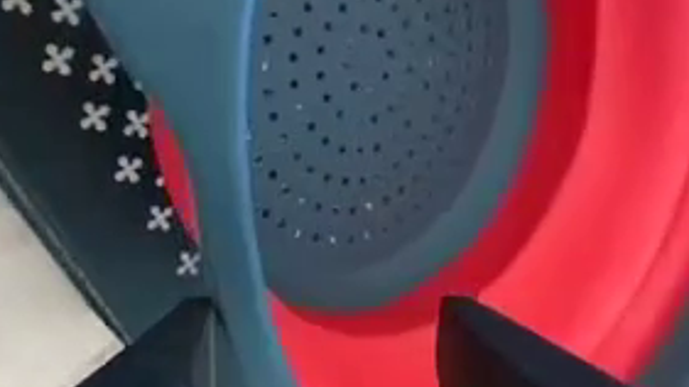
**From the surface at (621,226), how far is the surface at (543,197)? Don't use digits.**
Two centimetres

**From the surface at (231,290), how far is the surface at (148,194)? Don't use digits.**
Nine centimetres

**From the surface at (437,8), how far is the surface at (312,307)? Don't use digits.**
Nine centimetres

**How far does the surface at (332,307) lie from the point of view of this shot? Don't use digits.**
Twenty-two centimetres

